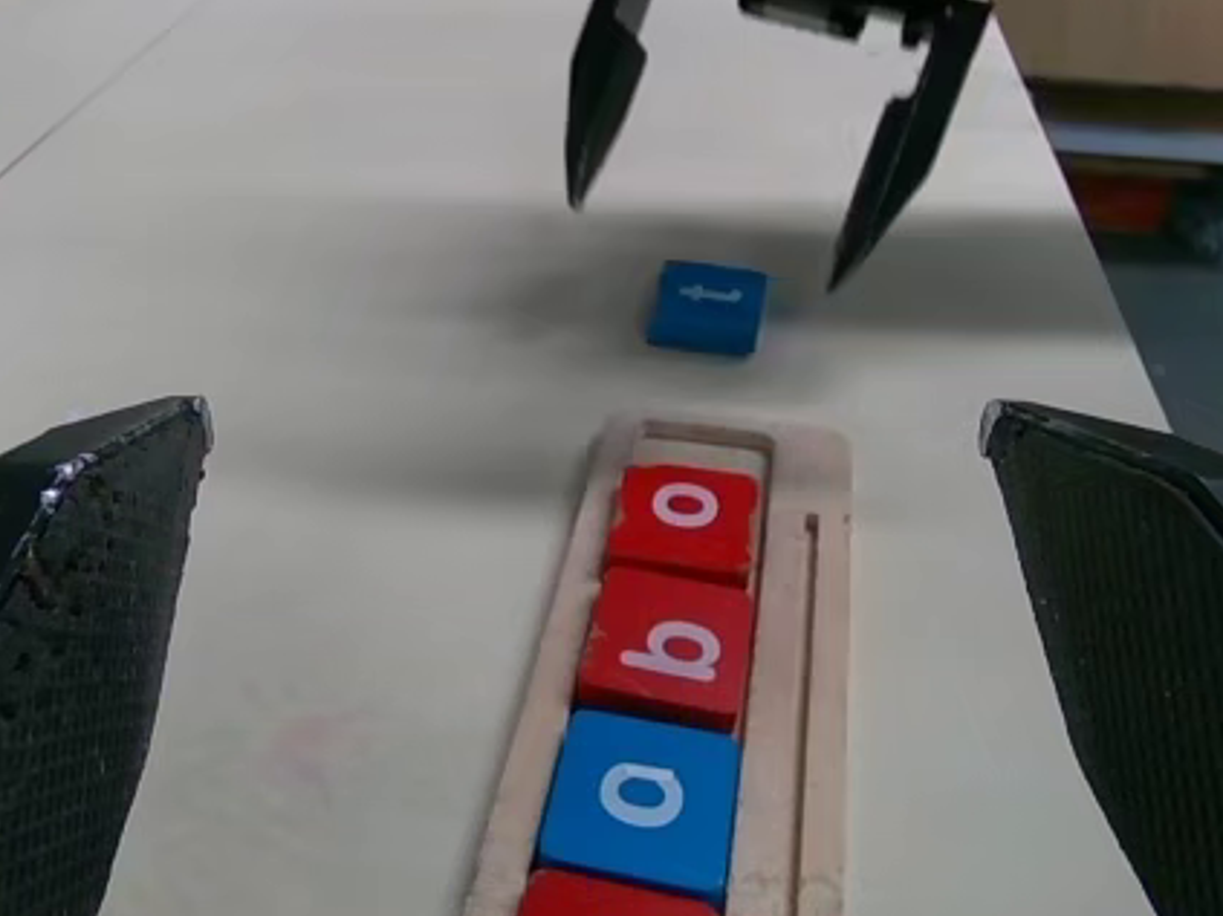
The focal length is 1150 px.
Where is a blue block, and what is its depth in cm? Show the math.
Location: (646, 793)
Edges: (552, 780), (732, 822)
Size in the image = sqrt((732 - 552)^2 + (822 - 780)^2) = 185 px
True size ≈ 3.3 cm
Depth = focal length * true size / size in the image = 1150 * 3.3 / 185 = 20.5 cm
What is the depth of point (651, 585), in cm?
24.8
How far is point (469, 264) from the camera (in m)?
0.376
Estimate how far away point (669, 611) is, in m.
0.241
